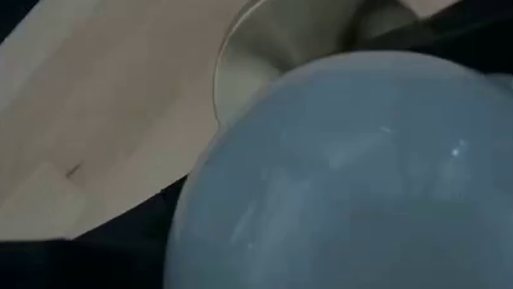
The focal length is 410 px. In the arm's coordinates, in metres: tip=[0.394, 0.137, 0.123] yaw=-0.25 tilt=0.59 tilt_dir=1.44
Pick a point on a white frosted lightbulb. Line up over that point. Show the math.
White frosted lightbulb: pixel (398, 186)
Going straight down, the gripper lands at: (351, 155)
Offset right in the picture ≈ 0.005 m
Offset up in the picture ≈ -0.008 m
Picture right, in the arm's axes = (cos(yaw), sin(yaw)) = (cos(-0.25), sin(-0.25)) = (0.969, -0.247)
Picture up, in the arm's axes = (-sin(yaw), cos(yaw)) = (0.247, 0.969)
Move = offset right × picture right + offset up × picture up = 0.005 × (0.969, -0.247) + (-0.008) × (0.247, 0.969) = (0.003, -0.009) m
Goal = tip + move = (0.394, 0.137) + (0.003, -0.009) = (0.397, 0.128) m
Distance to move = √(0.003² + (-0.009)²) = 0.009 m
Already lined up (within 0.02 m)? 0.009 < 0.02, so yes
